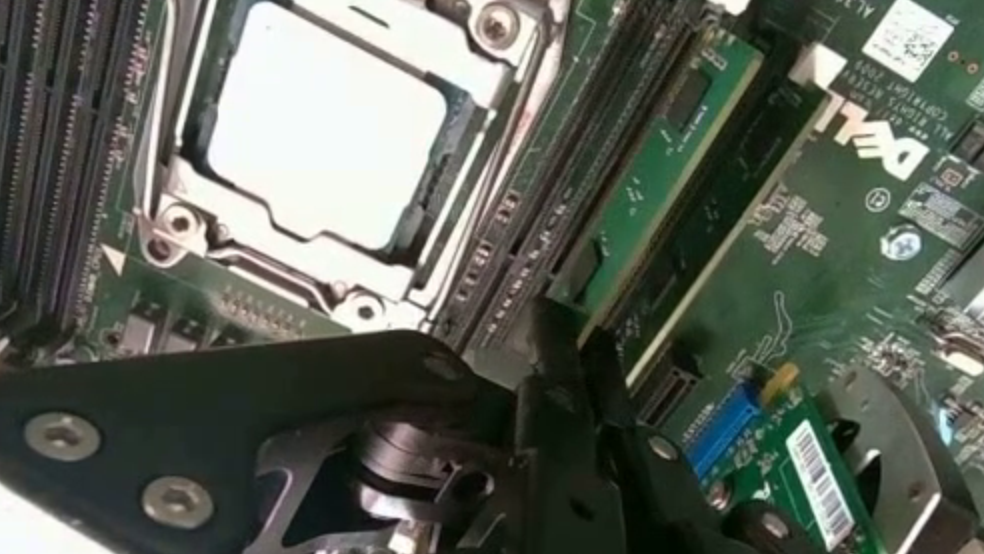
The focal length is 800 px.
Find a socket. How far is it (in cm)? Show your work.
Position in the image: (337, 113)
Endpoints: (155, 86), (525, 150)
Size in the image = √((525 - 155)² + (150 - 86)²) = 375 px
Actual size ≈ 7.9 cm
Distance from the camera = focal length × actual size / size in the image = 800 × 7.9 / 375 = 16.9 cm
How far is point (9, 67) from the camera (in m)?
0.169
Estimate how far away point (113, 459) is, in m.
0.074
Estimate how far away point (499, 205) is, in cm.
17.4
